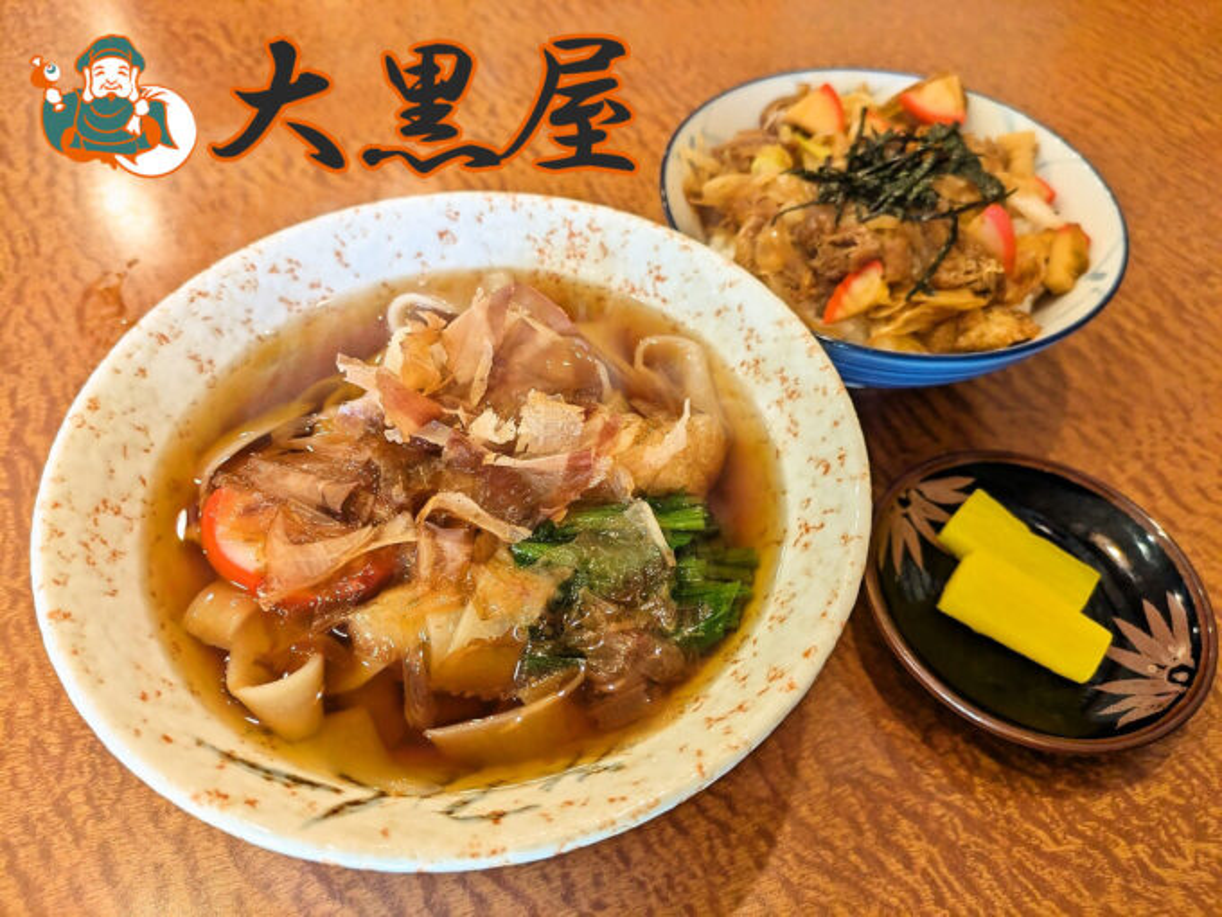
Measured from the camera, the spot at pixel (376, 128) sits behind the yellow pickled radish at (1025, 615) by 159 mm.
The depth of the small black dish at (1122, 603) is 294 mm.
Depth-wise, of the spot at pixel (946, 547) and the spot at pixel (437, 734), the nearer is the spot at pixel (437, 734).
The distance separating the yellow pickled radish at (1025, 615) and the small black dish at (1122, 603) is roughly 36 mm.
